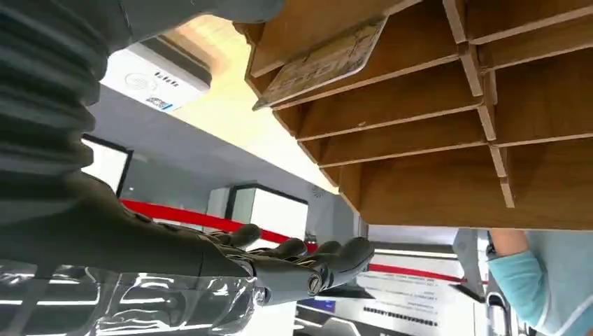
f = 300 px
**Figure out whether the tan patterned card at (324, 64) or the surface at (473, 185) is nearer the camera.**
The tan patterned card at (324, 64).

**Which is nearer to the camera, would you say: the surface at (566, 198) or the surface at (272, 239)?**
The surface at (566, 198).

**How far back is the surface at (347, 217) relative to the surface at (549, 226), as seen by the camera?**
~156.8 cm.

**What is the depth value of the surface at (549, 180)?**
~15.6 cm.

